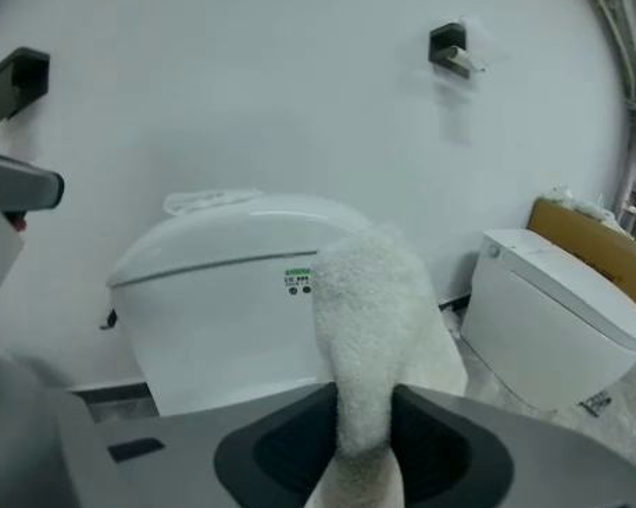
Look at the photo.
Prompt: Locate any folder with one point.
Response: The camera can't see the folder from here.

Prompt: How far away does the surface at (x=264, y=199) sit from the point where this was shot? In mm, please.
Response: Estimated at 255 mm.

Prompt: Depth reading at the surface at (x=550, y=190)? In mm, please.
Response: 741 mm or so.

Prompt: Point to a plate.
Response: I can't find the plate in this picture.

